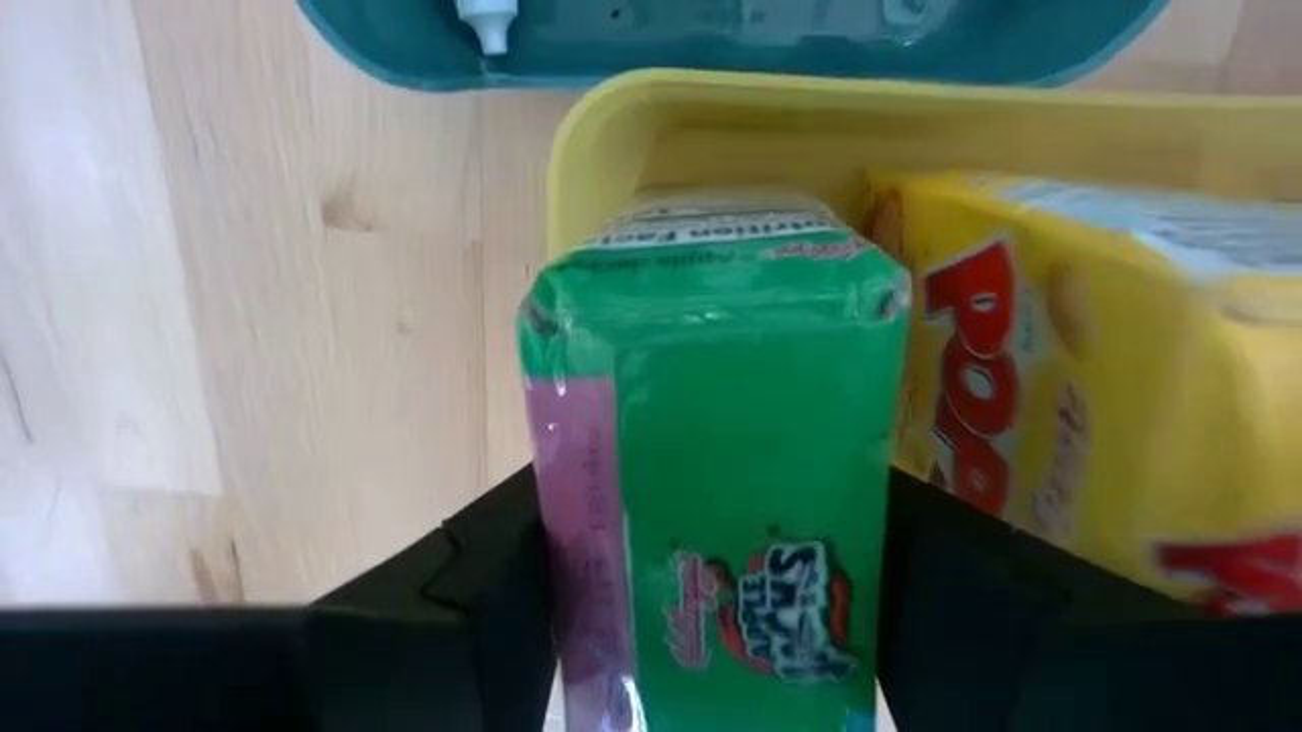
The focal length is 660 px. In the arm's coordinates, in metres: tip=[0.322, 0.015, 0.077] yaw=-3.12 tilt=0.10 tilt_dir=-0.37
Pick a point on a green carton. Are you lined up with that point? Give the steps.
Green carton: pixel (713, 468)
Where the gripper would land: (710, 474)
Gap right in the picture ≈ -0.001 m
Gap up in the picture ≈ 0.019 m
Picture right, in the arm's axes = (cos(yaw), sin(yaw)) = (cos(-3.12), sin(-3.12)) = (-1.000, -0.022)
Picture up, in the arm's axes = (-sin(yaw), cos(yaw)) = (0.022, -1.000)
Move = gap right · picture right + gap up · picture up = -0.001 · (-1.000, -0.022) + 0.019 · (0.022, -1.000) = (0.001, -0.019) m
New position = tip + move = (0.322, 0.015) + (0.001, -0.019) = (0.323, -0.004) m
Length of the move = √(0.001² + (-0.019)²) = 0.019 m
Lined up (within 0.02 m)? 0.019 < 0.02, so yes
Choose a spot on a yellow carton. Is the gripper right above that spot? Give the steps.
Yellow carton: pixel (1099, 346)
Where the gripper would land: (710, 474)
Gap right in the picture ≈ 0.041 m
Gap up in the picture ≈ 0.031 m
Picture right, in the arm's axes = (cos(yaw), sin(yaw)) = (cos(-3.12), sin(-3.12)) = (-1.000, -0.022)
Picture up, in the arm's axes = (-sin(yaw), cos(yaw)) = (0.022, -1.000)
Move = gap right · picture right + gap up · picture up = 0.041 · (-1.000, -0.022) + 0.031 · (0.022, -1.000) = (-0.040, -0.032) m
New position = tip + move = (0.322, 0.015) + (-0.040, -0.032) = (0.282, -0.017) m
Length of the move = √((-0.040)² + (-0.032)²) = 0.051 m
Lined up (within 0.02 m)? 0.051 ≥ 0.02, so no
